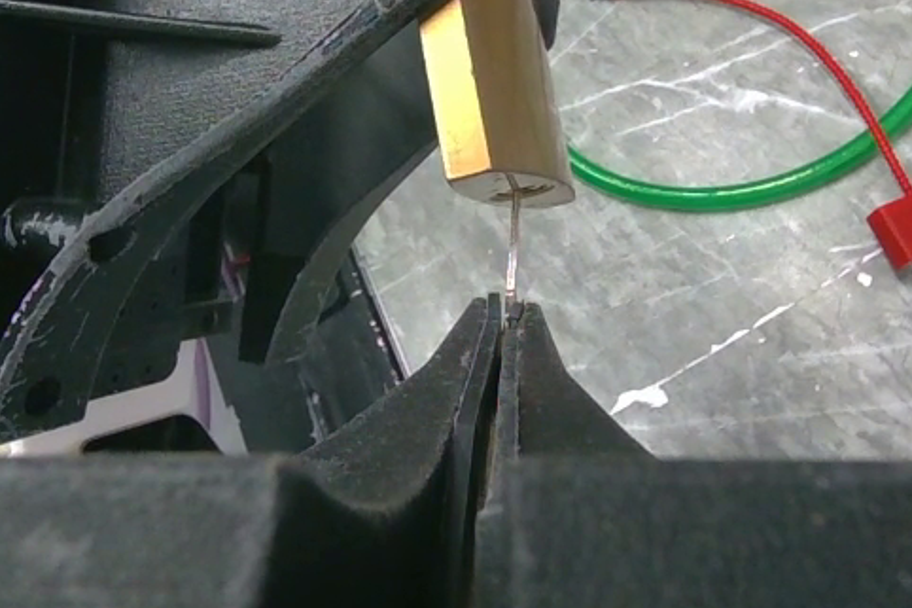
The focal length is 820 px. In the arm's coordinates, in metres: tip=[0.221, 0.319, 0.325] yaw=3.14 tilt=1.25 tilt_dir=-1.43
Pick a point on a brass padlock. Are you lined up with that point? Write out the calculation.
Brass padlock: at (502, 144)
Going straight down, the gripper lands at: (777, 439)
Gap right in the image ≈ 0.009 m (measured parallel to the ground, though from here the point appears left of the landing spot)
Gap up in the image ≈ 0.024 m
Image right, in the arm's axes = (cos(yaw), sin(yaw)) = (cos(3.14), sin(3.14)) = (-1.000, 0.002)
Image up, in the arm's axes = (-sin(yaw), cos(yaw)) = (-0.002, -1.000)
Move = gap right × image right + gap up × image up = 0.009 × (-1.000, 0.002) + 0.024 × (-0.002, -1.000) = (-0.009, -0.024) m
Target = tip + move = (0.221, 0.319) + (-0.009, -0.024) = (0.212, 0.295) m
Distance to move = √((-0.009)² + (-0.024)²) = 0.026 m
Lined up (within 0.02 m)? 0.026 ≥ 0.02, so no
